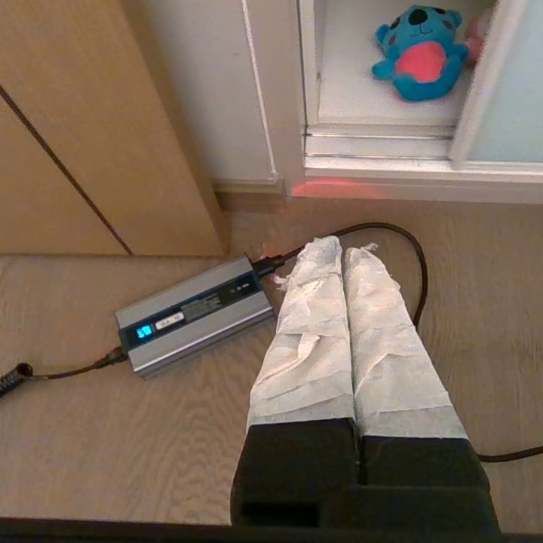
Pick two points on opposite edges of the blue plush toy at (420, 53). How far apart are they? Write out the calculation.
Physical size ≈ 14.5 cm
Opposite edges: (381, 49), (466, 58)
Apparent size = sqrt((466 - 381)^2 + (58 - 49)^2) = 85 px
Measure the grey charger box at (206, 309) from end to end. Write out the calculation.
Physical size ≈ 22.6 cm
Opposite edges: (124, 348), (261, 285)
Apparent size = sqrt((261 - 124)^2 + (348 - 285)^2) = 151 px
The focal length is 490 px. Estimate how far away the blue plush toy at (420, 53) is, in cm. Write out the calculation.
Distance from the camera = focal length * physical size / apparent size = 490 * 14.5 / 85 = 83.6 cm
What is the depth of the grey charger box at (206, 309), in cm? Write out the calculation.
Distance from the camera = focal length * physical size / apparent size = 490 * 22.6 / 151 = 73.3 cm
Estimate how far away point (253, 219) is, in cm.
87.4
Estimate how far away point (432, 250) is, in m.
0.820
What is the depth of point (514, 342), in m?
0.746
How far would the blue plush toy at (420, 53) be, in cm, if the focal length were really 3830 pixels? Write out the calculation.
Distance from the camera = focal length * physical size / apparent size = 3830 * 14.5 / 85 = 653.4 cm
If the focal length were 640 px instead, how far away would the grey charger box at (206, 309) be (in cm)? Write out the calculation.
Distance from the camera = focal length * physical size / apparent size = 640 * 22.6 / 151 = 95.8 cm
